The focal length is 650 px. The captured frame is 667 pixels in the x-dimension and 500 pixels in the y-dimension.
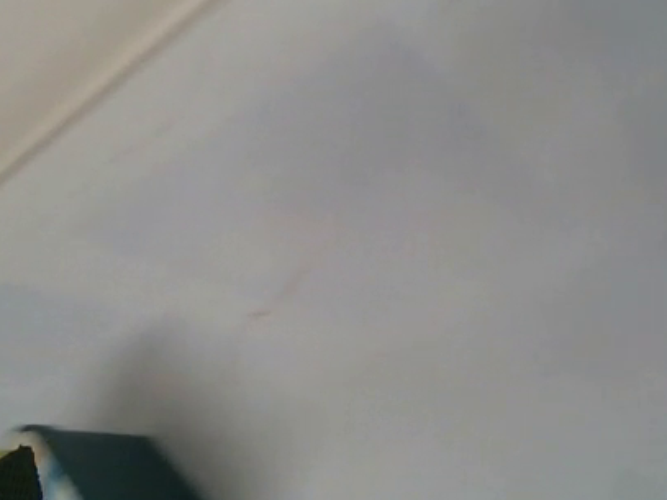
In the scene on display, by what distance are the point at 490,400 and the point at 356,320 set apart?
0.078 metres

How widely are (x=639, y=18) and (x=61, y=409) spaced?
400 mm

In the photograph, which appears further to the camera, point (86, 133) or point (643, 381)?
point (86, 133)

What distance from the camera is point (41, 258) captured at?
1.599ft

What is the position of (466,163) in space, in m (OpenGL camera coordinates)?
(0.062, 0.041, -0.301)

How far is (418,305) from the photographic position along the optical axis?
0.965 ft

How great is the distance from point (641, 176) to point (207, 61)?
295mm

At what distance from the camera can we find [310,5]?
0.394m

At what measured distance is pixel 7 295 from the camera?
1.646 feet

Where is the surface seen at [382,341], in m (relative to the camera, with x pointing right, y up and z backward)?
(0.023, -0.043, -0.300)

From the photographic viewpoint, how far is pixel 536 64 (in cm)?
29.4

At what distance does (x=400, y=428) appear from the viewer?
283 millimetres

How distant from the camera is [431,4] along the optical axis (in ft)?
1.114

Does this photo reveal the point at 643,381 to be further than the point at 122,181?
No

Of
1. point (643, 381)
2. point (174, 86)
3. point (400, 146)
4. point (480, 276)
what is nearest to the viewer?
point (643, 381)

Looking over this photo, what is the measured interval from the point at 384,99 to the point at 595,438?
195 millimetres

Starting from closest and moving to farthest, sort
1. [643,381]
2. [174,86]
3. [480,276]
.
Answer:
[643,381], [480,276], [174,86]

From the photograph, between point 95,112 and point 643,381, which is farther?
point 95,112

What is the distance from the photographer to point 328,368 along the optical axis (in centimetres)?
31.3

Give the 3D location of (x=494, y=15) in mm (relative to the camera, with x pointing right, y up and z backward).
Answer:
(79, 115, -315)

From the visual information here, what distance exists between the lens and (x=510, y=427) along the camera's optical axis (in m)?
0.256

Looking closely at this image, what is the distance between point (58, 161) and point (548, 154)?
15.37 inches

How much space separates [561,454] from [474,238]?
0.321ft
